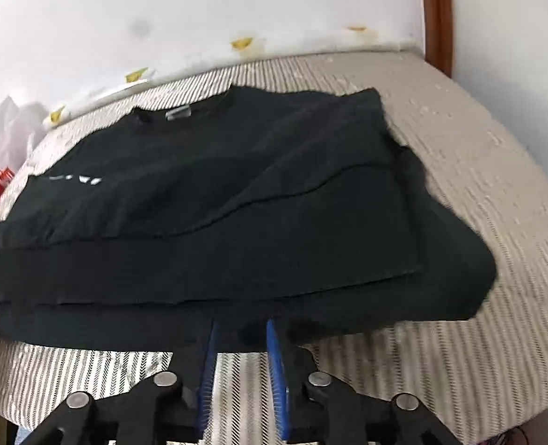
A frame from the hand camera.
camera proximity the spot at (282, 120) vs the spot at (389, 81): the spot at (282, 120)
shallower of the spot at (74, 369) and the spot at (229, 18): the spot at (74, 369)
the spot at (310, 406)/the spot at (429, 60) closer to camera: the spot at (310, 406)
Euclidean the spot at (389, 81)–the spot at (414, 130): 6.2 inches
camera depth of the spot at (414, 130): 11.5 inches
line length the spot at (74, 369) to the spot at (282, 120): 11.7 inches
